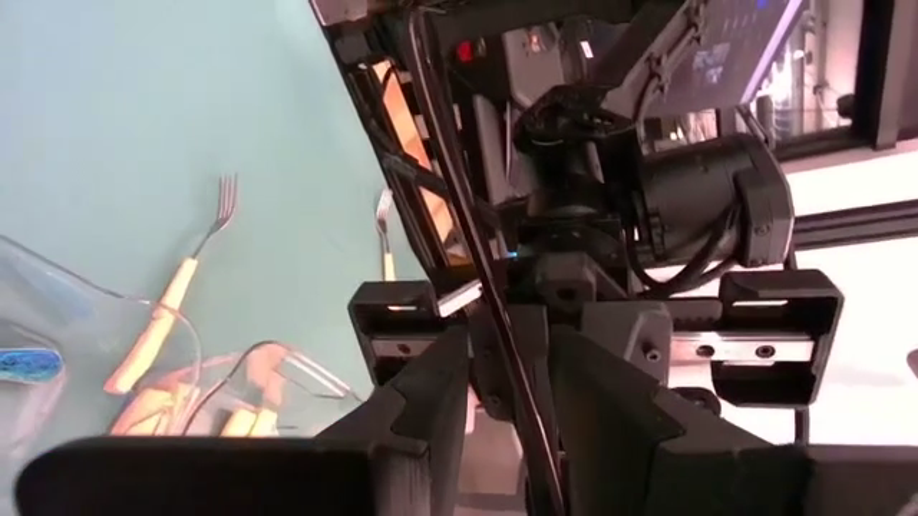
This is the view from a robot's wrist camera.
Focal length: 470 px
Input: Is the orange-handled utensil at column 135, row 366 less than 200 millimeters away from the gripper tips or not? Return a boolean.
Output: false
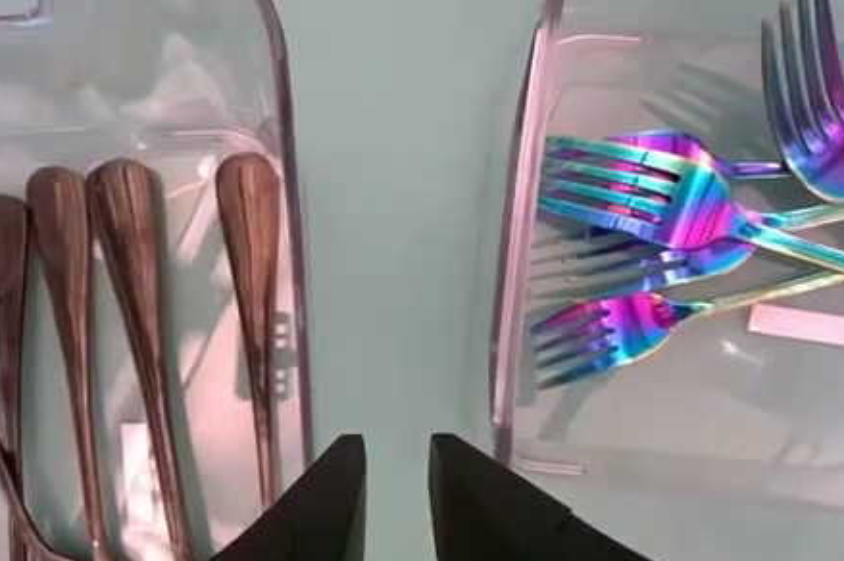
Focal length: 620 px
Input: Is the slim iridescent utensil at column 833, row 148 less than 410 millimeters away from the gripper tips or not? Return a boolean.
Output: true
